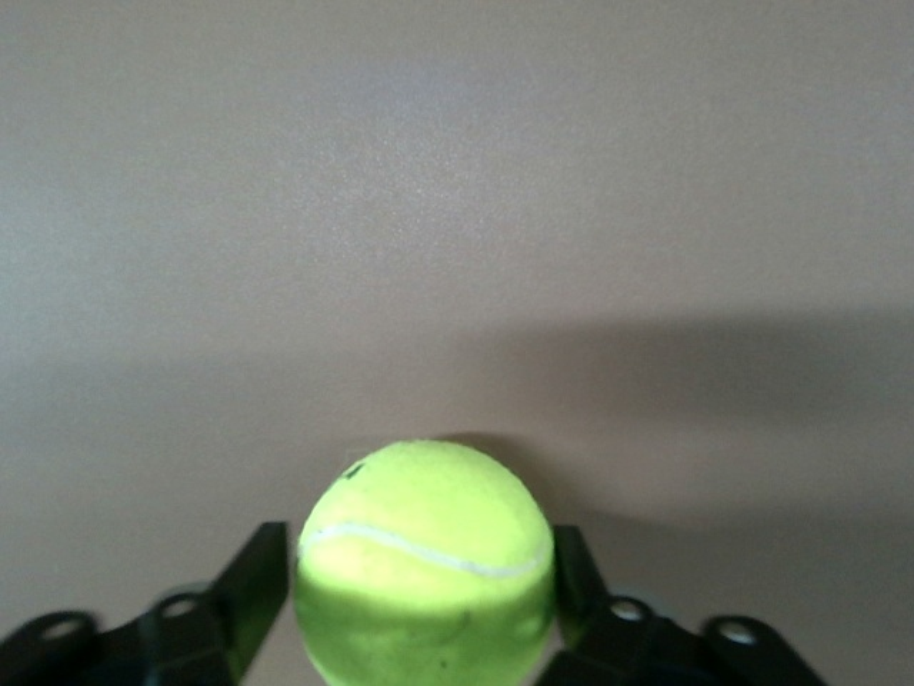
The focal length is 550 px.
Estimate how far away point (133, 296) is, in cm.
17.4
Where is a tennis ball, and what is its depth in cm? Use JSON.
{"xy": [423, 575], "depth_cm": 11.5}
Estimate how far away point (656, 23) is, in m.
0.140
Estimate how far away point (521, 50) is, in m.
0.147
